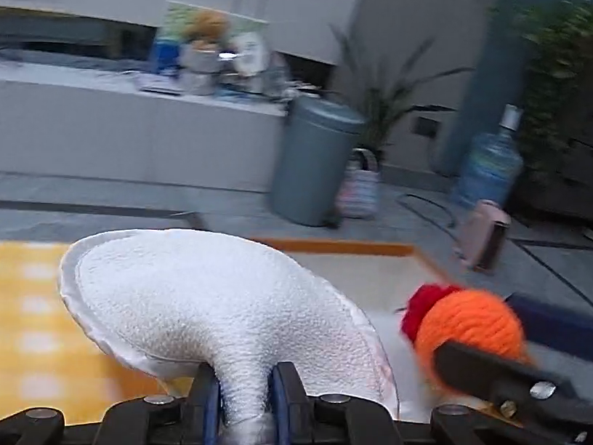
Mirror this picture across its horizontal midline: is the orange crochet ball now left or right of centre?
Right.
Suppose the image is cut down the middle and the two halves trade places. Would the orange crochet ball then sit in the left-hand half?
Yes.
